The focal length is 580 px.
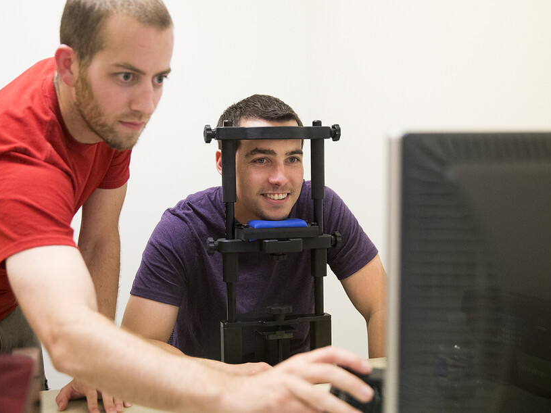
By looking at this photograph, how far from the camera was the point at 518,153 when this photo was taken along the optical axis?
54cm

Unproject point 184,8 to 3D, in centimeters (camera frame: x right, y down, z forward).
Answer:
(-44, -96, 280)

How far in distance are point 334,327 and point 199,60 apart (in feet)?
4.78

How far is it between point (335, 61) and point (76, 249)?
215cm

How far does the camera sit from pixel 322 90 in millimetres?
2937

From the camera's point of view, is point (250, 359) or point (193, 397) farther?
point (250, 359)

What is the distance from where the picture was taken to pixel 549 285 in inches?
22.0

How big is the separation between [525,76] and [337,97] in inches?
47.2

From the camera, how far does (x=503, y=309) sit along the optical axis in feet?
1.80

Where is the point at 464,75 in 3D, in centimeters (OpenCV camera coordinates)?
(60, -42, 188)

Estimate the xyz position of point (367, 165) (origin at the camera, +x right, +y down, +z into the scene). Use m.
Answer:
(0.39, -0.17, 2.47)

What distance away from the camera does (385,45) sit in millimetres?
2327

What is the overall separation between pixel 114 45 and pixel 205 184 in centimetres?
192

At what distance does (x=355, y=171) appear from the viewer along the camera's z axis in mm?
2597

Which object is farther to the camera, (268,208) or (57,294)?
(268,208)

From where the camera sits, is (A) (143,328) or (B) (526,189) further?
(A) (143,328)

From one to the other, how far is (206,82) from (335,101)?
2.10 feet

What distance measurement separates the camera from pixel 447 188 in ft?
1.72

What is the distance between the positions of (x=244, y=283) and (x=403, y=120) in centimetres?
93

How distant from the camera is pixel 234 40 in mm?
2898

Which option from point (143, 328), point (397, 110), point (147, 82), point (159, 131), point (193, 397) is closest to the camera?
point (193, 397)

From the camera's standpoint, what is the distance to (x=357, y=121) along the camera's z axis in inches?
101

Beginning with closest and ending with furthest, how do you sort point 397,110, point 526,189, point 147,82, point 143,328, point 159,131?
1. point 526,189
2. point 147,82
3. point 143,328
4. point 397,110
5. point 159,131
